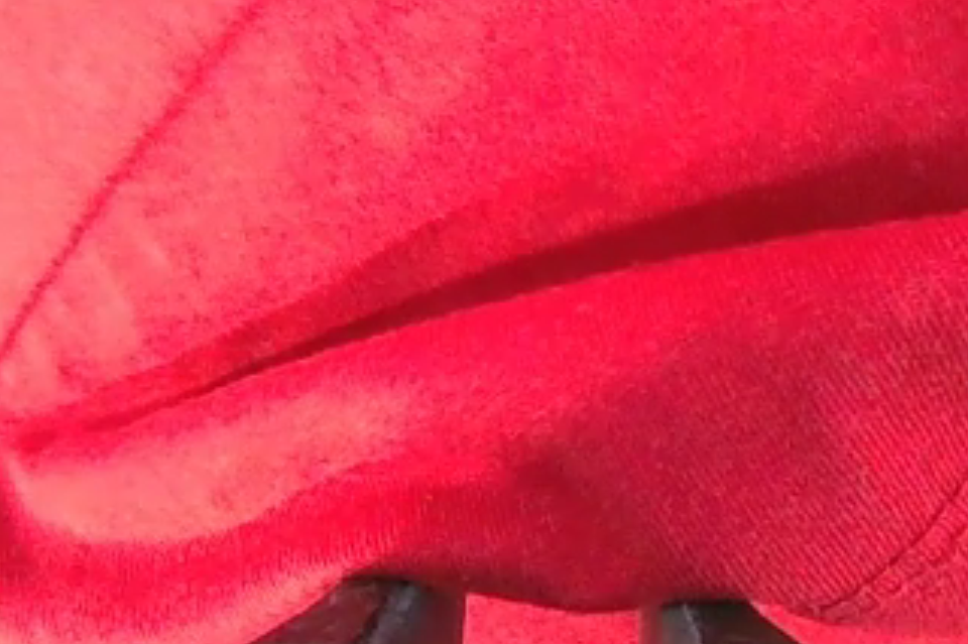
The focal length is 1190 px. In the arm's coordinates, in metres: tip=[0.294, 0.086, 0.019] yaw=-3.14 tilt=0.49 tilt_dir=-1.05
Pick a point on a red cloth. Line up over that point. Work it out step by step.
Red cloth: pixel (890, 158)
Where the gripper would land: (547, 540)
Error right in the picture ≈ 0.036 m
Error up in the picture ≈ 0.051 m
Picture right, in the arm's axes = (cos(yaw), sin(yaw)) = (cos(-3.14), sin(-3.14)) = (-1.000, -0.002)
Picture up, in the arm's axes = (-sin(yaw), cos(yaw)) = (0.002, -1.000)
Move = error right × picture right + error up × picture up = 0.036 × (-1.000, -0.002) + 0.051 × (0.002, -1.000) = (-0.036, -0.051) m
New position = tip + move = (0.294, 0.086) + (-0.036, -0.051) = (0.258, 0.035) m
Length of the move = √((-0.036)² + (-0.051)²) = 0.062 m
Already lined up (within 0.02 m)? 0.062 ≥ 0.02, so no
